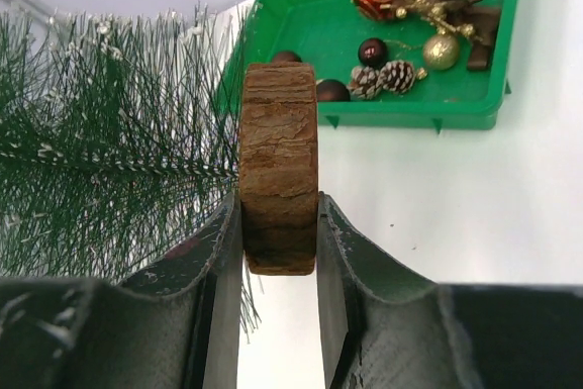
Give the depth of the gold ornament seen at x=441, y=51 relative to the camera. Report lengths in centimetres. approx. 41.6 cm
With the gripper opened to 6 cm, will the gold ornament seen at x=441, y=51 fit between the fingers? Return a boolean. true
